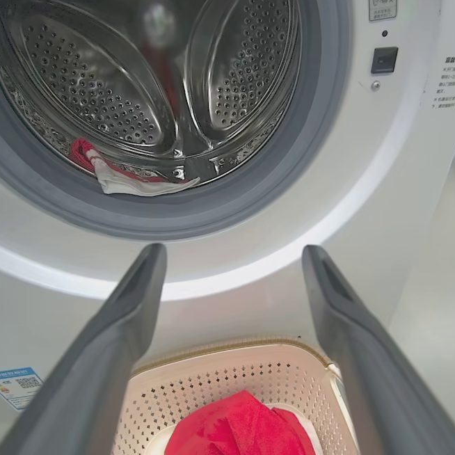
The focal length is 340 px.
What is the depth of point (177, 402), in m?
0.448
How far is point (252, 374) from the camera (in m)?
0.454
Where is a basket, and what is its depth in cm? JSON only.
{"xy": [276, 369], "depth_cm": 44.8}
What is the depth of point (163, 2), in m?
0.521
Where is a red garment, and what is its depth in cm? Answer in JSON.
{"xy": [232, 428], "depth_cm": 40.4}
